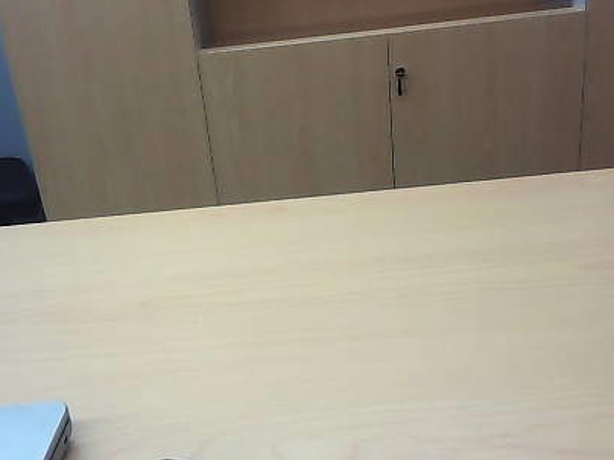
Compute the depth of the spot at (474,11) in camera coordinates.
about 221.5 centimetres
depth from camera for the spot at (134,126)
about 191.5 centimetres
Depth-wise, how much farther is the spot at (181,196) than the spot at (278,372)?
about 155.6 centimetres
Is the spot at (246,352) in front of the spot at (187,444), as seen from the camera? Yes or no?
no
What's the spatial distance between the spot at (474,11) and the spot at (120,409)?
about 206.8 centimetres
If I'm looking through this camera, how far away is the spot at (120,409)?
about 42.0 centimetres
